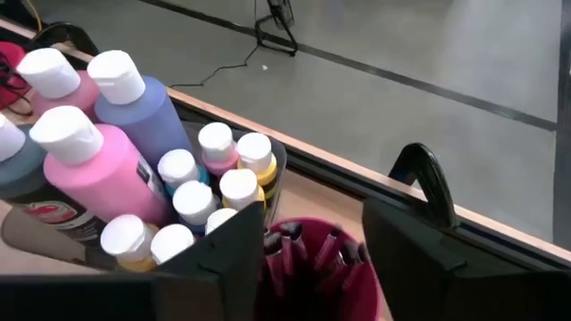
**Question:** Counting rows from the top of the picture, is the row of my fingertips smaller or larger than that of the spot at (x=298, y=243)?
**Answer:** smaller

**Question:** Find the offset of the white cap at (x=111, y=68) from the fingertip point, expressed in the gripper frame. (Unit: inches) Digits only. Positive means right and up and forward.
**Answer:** -4.9, +1.8, +3.7

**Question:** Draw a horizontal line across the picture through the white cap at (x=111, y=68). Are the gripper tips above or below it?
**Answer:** below

